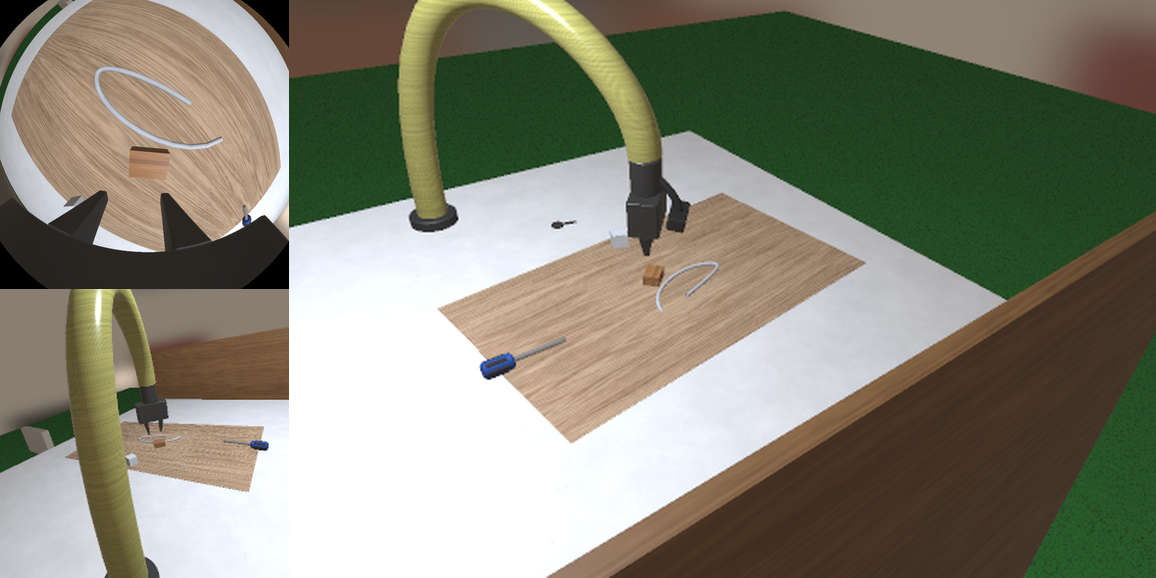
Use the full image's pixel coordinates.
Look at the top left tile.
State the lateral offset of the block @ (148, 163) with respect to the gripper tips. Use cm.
right: 1.1 cm
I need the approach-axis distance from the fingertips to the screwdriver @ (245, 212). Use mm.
roughly 39 mm
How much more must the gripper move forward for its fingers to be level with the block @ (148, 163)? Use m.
roughly 0.039 m
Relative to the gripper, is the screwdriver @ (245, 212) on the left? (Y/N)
N
